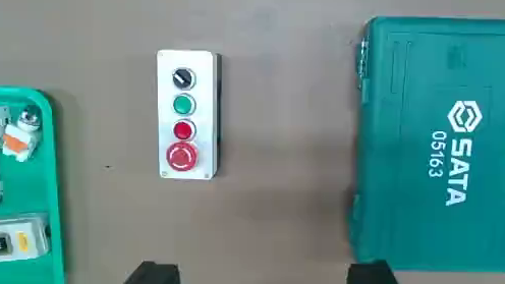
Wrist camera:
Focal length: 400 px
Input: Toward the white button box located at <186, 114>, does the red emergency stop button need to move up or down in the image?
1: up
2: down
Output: 1
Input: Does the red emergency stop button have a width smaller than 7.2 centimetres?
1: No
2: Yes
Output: 2
